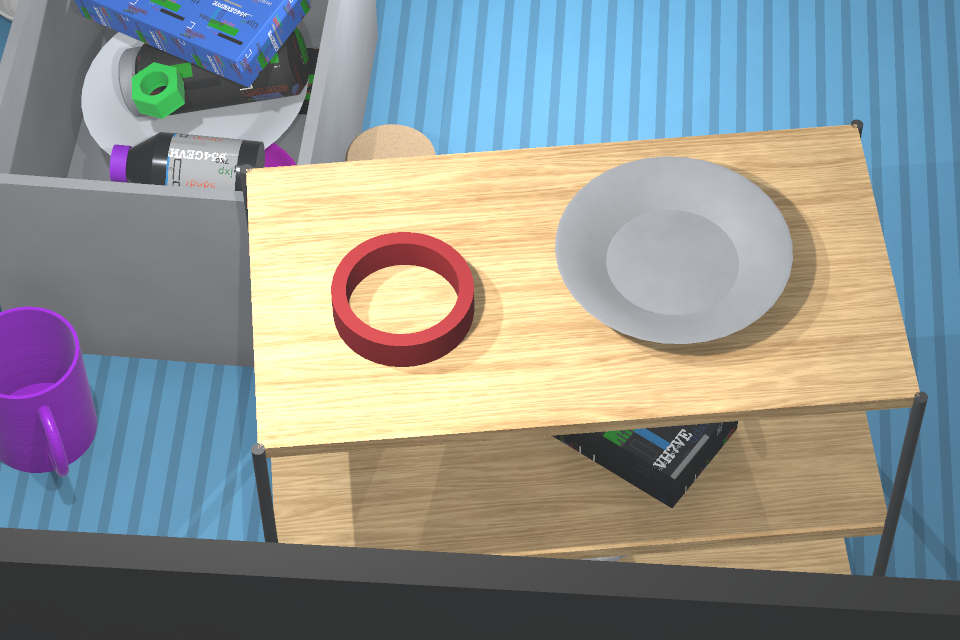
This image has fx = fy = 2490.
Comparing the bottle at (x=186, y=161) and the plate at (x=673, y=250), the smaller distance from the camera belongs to the plate.
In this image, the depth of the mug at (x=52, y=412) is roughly 1.95 m.
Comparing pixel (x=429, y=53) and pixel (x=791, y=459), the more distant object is pixel (x=429, y=53).
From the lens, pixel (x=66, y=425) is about 1.97 m away.
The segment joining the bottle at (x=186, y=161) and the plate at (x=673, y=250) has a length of 0.47 m.
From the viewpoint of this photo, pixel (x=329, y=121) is 2.00 m away.
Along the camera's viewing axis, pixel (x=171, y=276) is 1.97 m out.
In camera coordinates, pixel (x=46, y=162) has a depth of 2.11 m.
